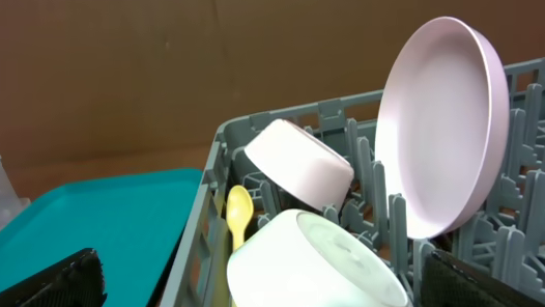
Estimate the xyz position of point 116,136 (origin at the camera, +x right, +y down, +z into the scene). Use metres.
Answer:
(-0.327, -0.036, 0.691)

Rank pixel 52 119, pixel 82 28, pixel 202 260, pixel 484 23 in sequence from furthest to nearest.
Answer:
pixel 52 119 > pixel 82 28 > pixel 484 23 > pixel 202 260

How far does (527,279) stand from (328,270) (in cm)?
17.9

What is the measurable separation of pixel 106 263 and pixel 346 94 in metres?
0.450

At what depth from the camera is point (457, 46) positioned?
0.872 ft

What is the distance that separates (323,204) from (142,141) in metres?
0.499

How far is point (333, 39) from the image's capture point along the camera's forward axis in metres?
0.553

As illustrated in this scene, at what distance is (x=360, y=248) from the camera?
9.16 inches

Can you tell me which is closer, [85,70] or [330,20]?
[330,20]

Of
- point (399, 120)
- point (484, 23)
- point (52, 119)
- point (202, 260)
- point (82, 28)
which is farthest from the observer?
point (52, 119)

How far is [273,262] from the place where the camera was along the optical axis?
7.22 inches

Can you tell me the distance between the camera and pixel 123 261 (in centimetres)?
39.3

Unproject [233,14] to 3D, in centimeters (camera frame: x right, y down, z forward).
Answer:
(-6.5, -23.1, 54.9)

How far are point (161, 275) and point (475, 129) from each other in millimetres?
324

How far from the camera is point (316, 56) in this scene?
56.8 cm

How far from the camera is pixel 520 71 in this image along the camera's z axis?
0.428 metres

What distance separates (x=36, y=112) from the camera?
68.8 centimetres

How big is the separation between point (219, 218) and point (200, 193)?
3.3cm

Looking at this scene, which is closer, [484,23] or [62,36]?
[484,23]

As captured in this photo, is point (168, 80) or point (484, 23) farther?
point (168, 80)

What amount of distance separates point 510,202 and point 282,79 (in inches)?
15.08

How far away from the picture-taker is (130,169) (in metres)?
0.633

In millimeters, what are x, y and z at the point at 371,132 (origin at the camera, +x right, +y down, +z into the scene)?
(133, -29, 459)
